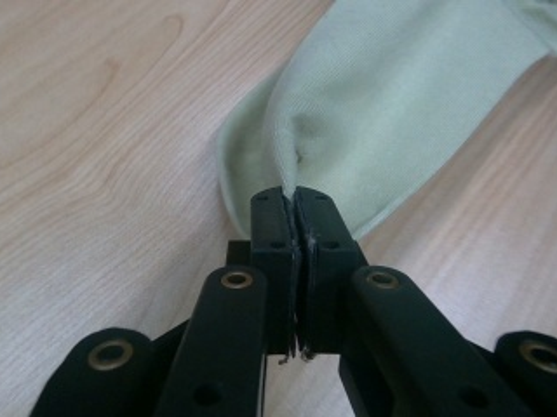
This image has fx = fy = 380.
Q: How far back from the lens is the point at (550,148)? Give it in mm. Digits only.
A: 180
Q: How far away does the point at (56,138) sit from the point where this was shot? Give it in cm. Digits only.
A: 15
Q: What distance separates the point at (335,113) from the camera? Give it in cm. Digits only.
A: 16
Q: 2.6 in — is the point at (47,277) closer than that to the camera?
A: no
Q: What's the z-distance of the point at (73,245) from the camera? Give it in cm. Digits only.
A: 14
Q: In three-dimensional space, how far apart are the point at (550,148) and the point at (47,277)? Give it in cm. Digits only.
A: 22
